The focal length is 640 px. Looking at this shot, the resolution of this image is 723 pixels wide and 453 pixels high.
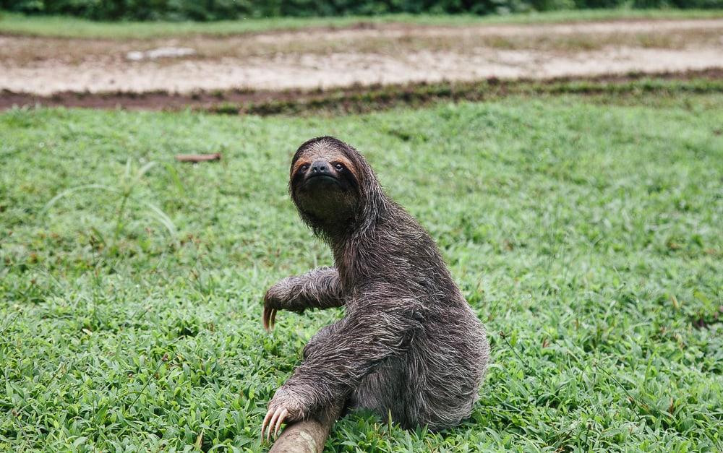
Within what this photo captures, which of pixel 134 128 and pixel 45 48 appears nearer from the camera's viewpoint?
pixel 134 128

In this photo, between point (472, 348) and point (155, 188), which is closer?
point (472, 348)

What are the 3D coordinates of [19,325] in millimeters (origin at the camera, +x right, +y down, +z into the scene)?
(-2261, 654, 4230)

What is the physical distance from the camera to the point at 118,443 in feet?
10.6

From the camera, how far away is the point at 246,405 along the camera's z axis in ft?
11.6

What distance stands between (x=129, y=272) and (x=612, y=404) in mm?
3957

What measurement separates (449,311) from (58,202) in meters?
4.81

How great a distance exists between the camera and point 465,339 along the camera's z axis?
367 centimetres

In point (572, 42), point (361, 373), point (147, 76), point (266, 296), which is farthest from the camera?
point (572, 42)

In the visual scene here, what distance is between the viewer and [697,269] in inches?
237

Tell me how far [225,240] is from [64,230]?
1.54 metres

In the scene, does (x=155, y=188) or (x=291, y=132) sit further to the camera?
(x=291, y=132)

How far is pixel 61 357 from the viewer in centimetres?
390

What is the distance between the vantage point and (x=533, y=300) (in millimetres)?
5203

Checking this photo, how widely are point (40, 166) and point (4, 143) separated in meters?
0.79

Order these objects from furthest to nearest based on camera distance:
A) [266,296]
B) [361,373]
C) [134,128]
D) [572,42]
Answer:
[572,42], [134,128], [266,296], [361,373]

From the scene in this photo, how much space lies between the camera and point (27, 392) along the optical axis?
3545 millimetres

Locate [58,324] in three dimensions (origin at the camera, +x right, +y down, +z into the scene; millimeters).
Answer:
(-2037, 662, 4312)

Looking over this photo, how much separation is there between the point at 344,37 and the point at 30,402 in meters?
12.1

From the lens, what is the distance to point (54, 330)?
4.21 metres

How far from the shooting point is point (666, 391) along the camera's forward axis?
399 centimetres

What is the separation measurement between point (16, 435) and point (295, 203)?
1.86 m

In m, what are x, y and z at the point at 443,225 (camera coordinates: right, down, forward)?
(0.87, -0.02, 6.80)
